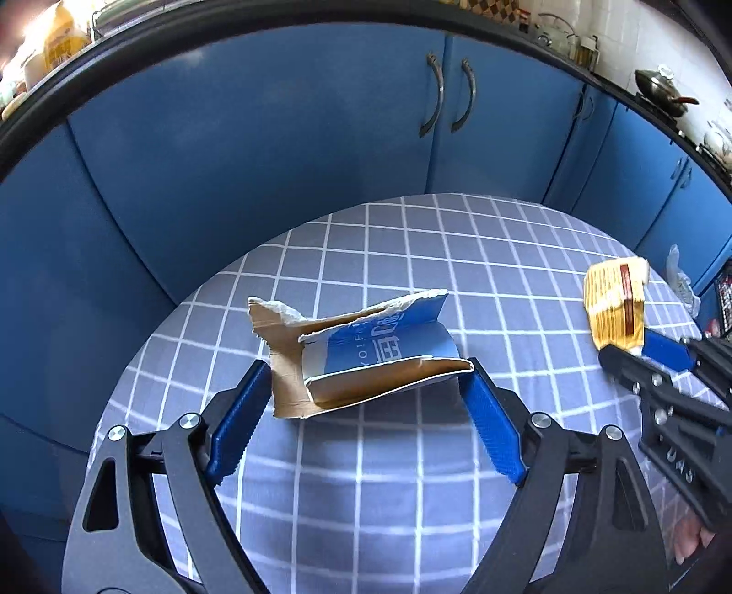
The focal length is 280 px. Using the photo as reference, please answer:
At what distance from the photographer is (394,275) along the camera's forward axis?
171 millimetres

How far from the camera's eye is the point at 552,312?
15.6cm

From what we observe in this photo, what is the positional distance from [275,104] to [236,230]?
12.4 centimetres

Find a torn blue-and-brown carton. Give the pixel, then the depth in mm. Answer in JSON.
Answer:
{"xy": [361, 352], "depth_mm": 114}

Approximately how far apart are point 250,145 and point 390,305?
0.620 feet

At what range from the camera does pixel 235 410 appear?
3.04 inches

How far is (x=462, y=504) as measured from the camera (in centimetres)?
9.6

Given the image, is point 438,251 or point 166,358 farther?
point 438,251

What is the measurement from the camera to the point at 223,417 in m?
0.07

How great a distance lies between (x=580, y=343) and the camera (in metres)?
0.14

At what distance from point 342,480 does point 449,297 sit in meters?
0.12

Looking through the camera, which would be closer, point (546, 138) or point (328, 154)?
point (328, 154)

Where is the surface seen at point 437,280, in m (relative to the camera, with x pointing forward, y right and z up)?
(0.168, 0.044, 0.008)

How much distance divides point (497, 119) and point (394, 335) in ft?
1.52

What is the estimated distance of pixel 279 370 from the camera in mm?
115

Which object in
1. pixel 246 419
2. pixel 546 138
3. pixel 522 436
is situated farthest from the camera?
pixel 546 138

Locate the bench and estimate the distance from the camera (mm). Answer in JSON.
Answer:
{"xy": [411, 255], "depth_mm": 180}

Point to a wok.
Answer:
(664, 86)

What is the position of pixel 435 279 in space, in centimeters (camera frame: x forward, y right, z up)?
(16.9, 4.3, 0.9)

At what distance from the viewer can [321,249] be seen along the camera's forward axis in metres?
0.18
